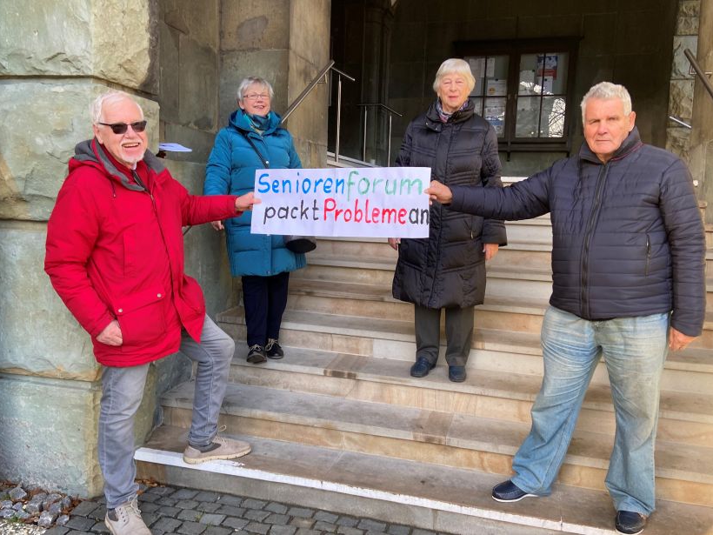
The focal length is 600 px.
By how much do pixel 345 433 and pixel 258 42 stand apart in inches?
119

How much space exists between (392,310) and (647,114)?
713 cm

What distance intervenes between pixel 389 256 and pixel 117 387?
2.77 meters

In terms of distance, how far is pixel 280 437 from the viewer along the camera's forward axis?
11.0 feet

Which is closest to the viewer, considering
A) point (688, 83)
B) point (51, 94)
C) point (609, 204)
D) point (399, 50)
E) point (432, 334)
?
point (609, 204)

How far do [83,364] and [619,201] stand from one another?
2.60 m

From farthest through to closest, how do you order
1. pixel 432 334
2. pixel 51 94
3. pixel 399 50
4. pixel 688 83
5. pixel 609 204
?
pixel 399 50 → pixel 688 83 → pixel 432 334 → pixel 51 94 → pixel 609 204

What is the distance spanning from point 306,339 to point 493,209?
6.05ft

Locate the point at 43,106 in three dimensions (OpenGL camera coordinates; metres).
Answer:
(-1.52, 0.78, -2.85)

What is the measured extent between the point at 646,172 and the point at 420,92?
8.48 metres

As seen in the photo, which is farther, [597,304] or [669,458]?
[669,458]

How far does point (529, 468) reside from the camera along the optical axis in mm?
2780

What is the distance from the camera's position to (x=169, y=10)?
381cm

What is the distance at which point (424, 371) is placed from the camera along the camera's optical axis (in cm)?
352

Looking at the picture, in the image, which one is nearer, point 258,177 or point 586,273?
point 586,273

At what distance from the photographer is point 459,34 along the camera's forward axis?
1000 cm

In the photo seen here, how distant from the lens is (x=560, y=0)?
962 centimetres

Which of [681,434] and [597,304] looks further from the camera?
[681,434]

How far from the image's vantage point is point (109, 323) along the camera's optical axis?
235 centimetres

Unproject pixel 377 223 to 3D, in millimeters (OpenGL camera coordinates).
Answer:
(107, 225, -3038)

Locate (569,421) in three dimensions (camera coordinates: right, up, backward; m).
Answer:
(0.95, -0.69, -2.69)

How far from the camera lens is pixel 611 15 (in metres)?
9.44

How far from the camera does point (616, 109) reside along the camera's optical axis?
2.30 meters
